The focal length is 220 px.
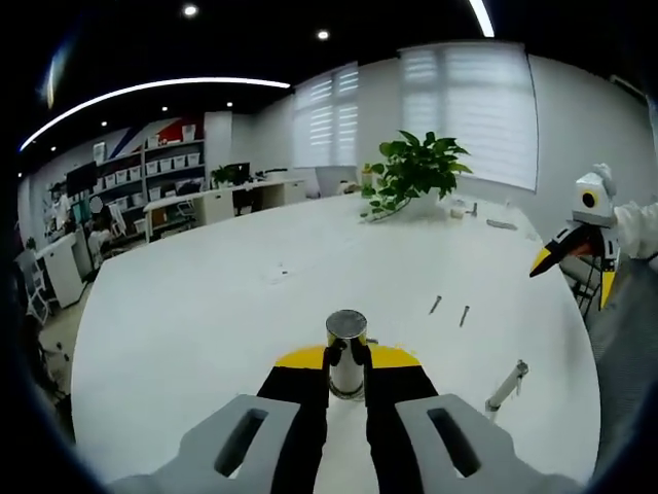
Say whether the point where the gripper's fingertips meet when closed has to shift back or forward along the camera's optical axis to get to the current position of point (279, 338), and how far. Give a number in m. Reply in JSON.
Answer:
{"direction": "forward", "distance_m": 0.135}

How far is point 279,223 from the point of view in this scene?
74.9 centimetres

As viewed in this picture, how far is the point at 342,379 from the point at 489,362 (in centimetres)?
20.6

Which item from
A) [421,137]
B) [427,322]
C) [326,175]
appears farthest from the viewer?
[421,137]

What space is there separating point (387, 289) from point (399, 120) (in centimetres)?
263.4

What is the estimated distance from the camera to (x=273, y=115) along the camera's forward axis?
12.838 feet

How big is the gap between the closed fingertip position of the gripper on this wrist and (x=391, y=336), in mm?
160

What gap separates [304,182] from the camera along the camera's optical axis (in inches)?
121.50

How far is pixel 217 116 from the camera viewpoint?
367.1 cm

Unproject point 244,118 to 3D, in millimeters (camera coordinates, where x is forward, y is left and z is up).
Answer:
(4221, 2403, 3247)

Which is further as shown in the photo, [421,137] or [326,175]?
[421,137]

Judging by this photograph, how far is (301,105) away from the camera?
130.85 inches

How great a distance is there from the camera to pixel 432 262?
453mm

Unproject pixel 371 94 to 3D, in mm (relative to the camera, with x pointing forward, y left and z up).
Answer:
(2383, -407, 2141)

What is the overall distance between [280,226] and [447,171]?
2.151 feet

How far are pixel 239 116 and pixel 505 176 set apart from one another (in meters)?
5.433

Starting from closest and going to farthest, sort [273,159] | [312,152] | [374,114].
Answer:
[374,114], [312,152], [273,159]

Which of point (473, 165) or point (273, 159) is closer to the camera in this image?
point (473, 165)

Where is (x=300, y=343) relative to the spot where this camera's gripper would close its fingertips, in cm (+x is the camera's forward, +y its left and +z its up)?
(13.0, 5.4, -5.4)

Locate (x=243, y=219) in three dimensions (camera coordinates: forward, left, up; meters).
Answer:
(0.823, 0.407, 0.129)

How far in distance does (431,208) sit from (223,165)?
485.4 centimetres

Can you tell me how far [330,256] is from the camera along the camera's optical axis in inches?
18.99

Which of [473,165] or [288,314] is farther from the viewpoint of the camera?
[473,165]

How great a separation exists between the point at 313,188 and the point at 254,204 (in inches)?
41.64

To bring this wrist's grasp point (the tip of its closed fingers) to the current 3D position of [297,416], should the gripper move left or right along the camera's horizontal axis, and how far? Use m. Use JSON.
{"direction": "left", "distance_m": 0.018}

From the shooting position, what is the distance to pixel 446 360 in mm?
208

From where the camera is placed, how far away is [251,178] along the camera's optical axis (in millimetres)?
3268
